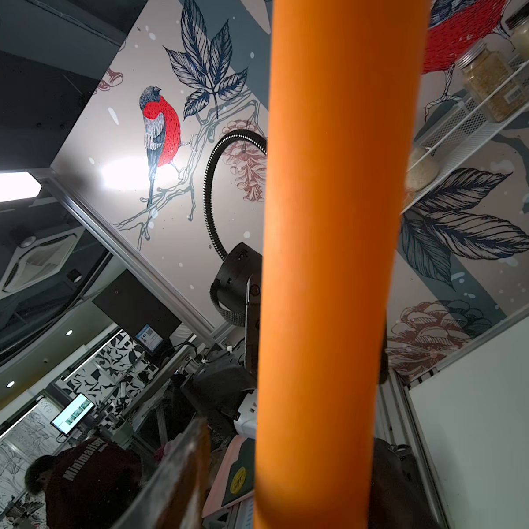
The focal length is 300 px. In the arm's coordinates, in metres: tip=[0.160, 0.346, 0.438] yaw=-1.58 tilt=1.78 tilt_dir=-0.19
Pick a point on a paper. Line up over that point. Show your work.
Paper: pixel (329, 275)
Going straight down, the gripper lands: below the picture
Gap right in the picture ~ 0.043 m
Gap up in the picture ~ -0.030 m (as if seen from straight overhead; perspective puts the point's pixel above the landing spot)
Picture right, in the arm's axes = (cos(yaw), sin(yaw)) = (cos(-1.58), sin(-1.58)) = (-0.009, -1.000)
Picture up, in the arm's axes = (-sin(yaw), cos(yaw)) = (1.000, -0.009)
Move = gap right * picture right + gap up * picture up = 0.043 * (-0.009, -1.000) + (-0.030) * (1.000, -0.009) = (-0.030, -0.043) m
Goal = tip + move = (0.160, 0.346) + (-0.030, -0.043) = (0.130, 0.303) m
Length of the move = sqrt((-0.030)**2 + (-0.043)**2) = 0.052 m
Lined up to begin with (within 0.02 m)? 0.052 >= 0.02, so no
